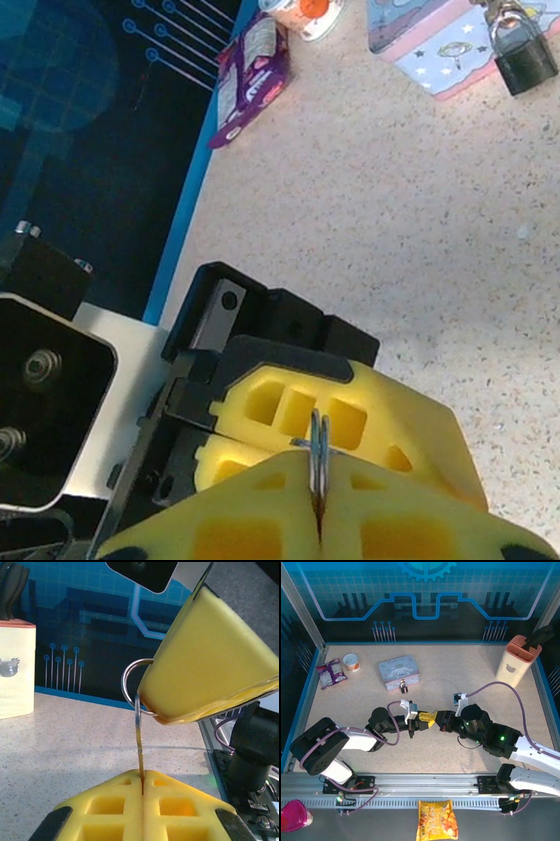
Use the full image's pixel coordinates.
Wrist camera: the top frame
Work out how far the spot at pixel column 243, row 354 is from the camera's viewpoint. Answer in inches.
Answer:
Somewhere near 5.9 in.
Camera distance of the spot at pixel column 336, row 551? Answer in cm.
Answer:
6.3 cm.
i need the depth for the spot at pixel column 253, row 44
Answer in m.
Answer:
I'd say 0.657 m.
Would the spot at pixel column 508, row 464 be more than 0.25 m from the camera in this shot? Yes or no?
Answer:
Yes.
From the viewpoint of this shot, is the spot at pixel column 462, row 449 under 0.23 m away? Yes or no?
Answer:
Yes.
